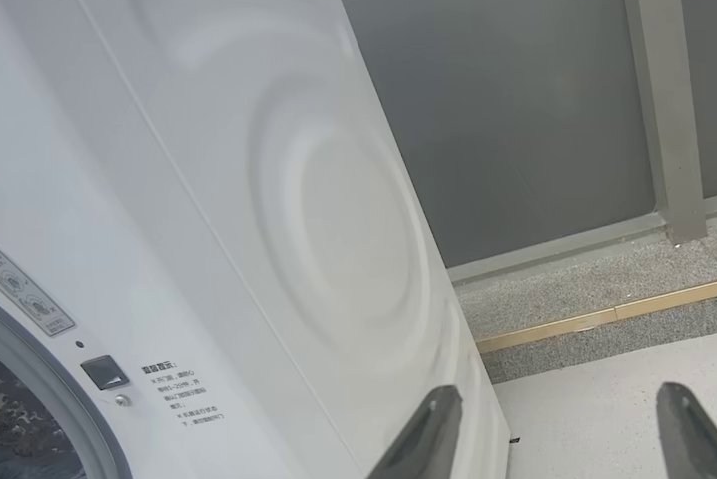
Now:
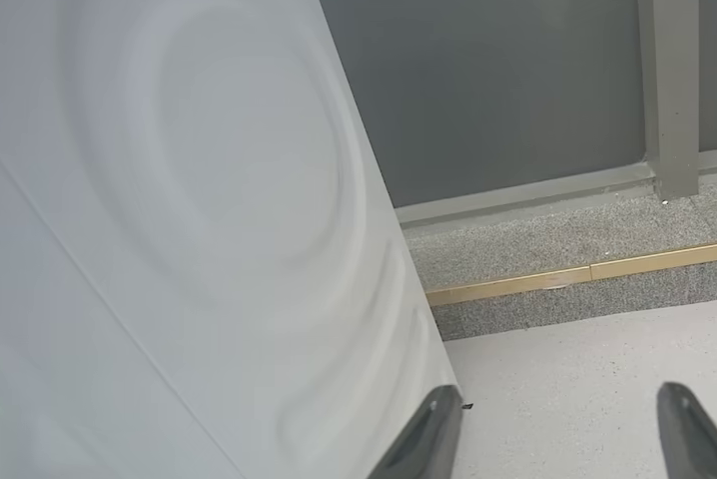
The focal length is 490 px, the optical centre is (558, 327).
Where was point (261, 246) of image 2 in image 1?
[364, 306]
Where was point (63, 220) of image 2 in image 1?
[257, 292]
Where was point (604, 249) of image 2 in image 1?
[627, 291]
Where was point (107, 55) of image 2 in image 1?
[271, 179]
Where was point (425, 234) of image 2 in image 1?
[464, 292]
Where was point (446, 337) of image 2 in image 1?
[493, 381]
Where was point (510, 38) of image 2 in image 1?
[530, 119]
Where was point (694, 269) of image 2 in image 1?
[710, 302]
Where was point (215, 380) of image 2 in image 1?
[344, 406]
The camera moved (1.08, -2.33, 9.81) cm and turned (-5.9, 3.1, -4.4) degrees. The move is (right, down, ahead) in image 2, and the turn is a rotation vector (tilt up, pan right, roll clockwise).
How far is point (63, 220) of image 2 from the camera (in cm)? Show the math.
Match in image 1: (257, 292)
Lens distortion: too large to triangulate
Estimated depth ≈ 21.8 cm
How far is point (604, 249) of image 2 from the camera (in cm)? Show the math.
Match in image 1: (627, 291)
Lens distortion: small
Without the rotation = (627, 291) rotated by (5.9, -3.1, 4.4) degrees = (605, 245)
Shift in y = 245 - 249 = -4 px, too small to triangulate
Estimated depth ≈ 92.6 cm
